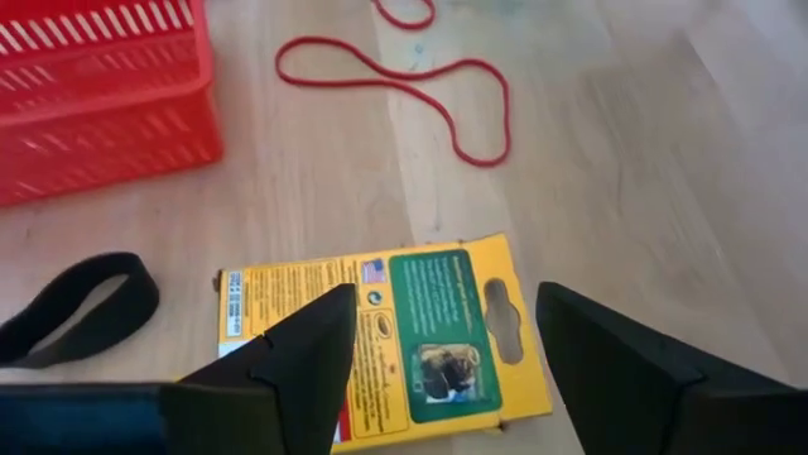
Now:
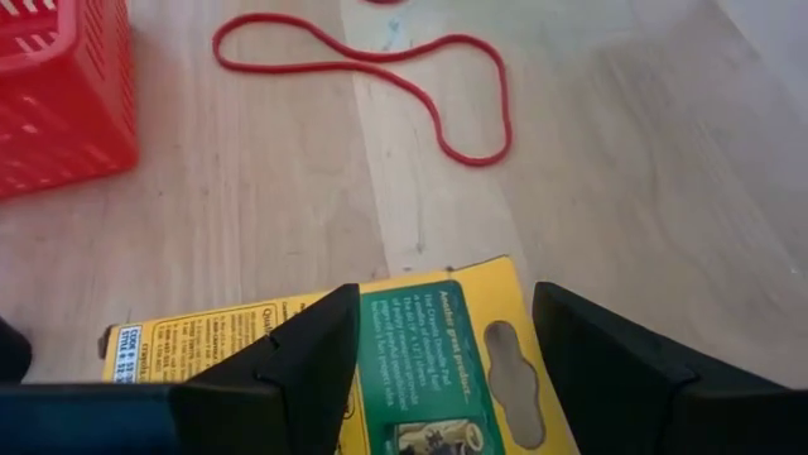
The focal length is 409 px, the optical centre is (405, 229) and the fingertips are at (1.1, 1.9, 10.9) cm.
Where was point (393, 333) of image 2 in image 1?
[419, 284]
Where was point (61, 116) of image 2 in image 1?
[187, 125]
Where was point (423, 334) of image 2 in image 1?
[440, 285]
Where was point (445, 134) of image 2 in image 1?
[458, 141]
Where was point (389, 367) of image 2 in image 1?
[416, 306]
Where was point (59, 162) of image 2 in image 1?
[173, 155]
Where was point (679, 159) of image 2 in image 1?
[643, 168]
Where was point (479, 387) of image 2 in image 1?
[478, 323]
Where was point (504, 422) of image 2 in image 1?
[495, 346]
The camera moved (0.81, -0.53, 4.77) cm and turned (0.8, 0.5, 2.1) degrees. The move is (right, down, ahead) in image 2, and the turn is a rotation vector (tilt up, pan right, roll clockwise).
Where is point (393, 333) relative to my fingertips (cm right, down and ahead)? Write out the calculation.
Match in image 1: (419, 284)
Lens distortion: small
Without the rotation = (419, 284) rotated by (-0.8, -0.5, -2.1) degrees = (418, 289)
Parallax in y = 289 − 333 = -44 px
Pixels from centre = 289 − 229 = 60 px
Depth = (focal length × move down − pixels from centre × move ahead) / parallax = (409 × (-0.53) − 60 × 4.77) / (-44) = (-216.77 − 286.2) / (-44) = -502.97 / (-44) = 11.4 cm
Right of the camera = (x − centre x) × depth / focal length = (393 − 405) × 11.4 / 409 = -0.3 cm
Down from the camera = (y − centre y) × depth / focal length = (333 − 229) × 11.4 / 409 = 2.9 cm
From the fingertips = (right, down, depth) − fingertips = (-0.3, 2.9, 11.4) − (1.1, 1.9, 10.9) = (-1.4, 1.0, 0.5) cm
Between the fingers? maybe
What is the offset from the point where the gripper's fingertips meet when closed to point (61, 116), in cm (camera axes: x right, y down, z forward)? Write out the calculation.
Match in image 1: (187, 125)
Lens distortion: small
Without the rotation = (187, 125) rotated by (-0.8, -0.5, -2.1) degrees = (180, 139)
Parallax in x = 180 − 61 = 119 px
Pixels from centre = 180 − 405 = -225 px
Depth = (focal length × move right − pixels from centre × move ahead) / parallax = (409 × 0.81 − (-225) × 4.77) / 119 = (331.29 − (-1073.25)) / 119 = 1404.54 / 119 = 11.8 cm
Right of the camera ≈ -10.1 cm
Down from the camera ≈ -3.3 cm
From the fingertips = (right, down, depth) − fingertips = (-10.1, -3.3, 11.8) − (1.1, 1.9, 10.9) = (-11.2, -5.2, 0.9) cm
Between the fingers? no
